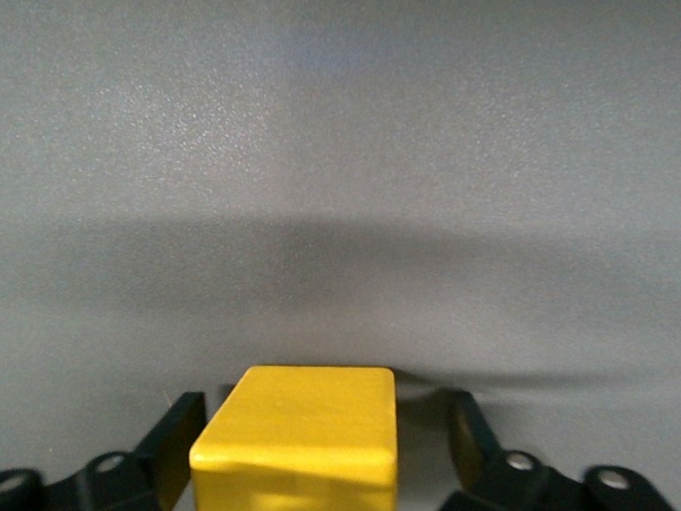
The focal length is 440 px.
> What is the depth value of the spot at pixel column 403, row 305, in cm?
14.5
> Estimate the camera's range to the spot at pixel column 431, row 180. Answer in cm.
13.9
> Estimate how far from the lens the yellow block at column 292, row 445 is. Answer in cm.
10.5
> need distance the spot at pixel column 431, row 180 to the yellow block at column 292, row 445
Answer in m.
0.087
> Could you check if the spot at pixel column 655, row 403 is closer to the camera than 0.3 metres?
Yep.
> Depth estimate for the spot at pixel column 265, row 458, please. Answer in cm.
10.4
